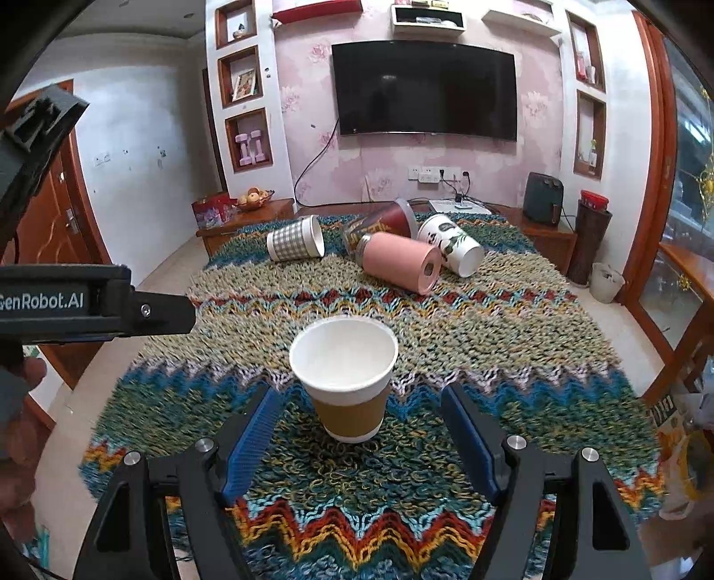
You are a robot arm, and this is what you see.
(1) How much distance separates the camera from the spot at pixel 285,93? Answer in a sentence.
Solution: That's 120.4 centimeters.
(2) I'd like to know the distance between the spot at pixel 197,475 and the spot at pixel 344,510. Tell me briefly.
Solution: ~14.6 centimeters
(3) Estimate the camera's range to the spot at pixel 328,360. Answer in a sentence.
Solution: It's 17.8 centimeters away.
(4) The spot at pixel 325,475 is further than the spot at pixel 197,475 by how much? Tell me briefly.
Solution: Estimated 12.6 centimeters.
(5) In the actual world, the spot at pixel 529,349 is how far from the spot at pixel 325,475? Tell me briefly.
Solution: Estimated: 24.1 centimeters.
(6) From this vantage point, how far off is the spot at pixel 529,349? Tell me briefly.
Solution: 26.1 centimeters or so.
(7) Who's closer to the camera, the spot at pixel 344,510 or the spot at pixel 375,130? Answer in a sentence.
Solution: The spot at pixel 344,510 is the nearer one.
